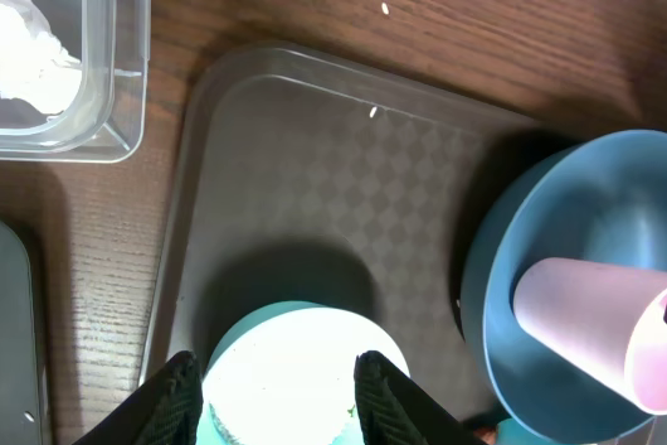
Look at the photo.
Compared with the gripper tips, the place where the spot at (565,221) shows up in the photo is higher.
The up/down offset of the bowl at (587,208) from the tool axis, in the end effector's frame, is 4.4 cm down.
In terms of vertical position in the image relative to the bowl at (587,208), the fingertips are further down.
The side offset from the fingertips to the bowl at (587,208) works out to 22.5 cm right.
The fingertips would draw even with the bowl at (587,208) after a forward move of 19.7 cm.
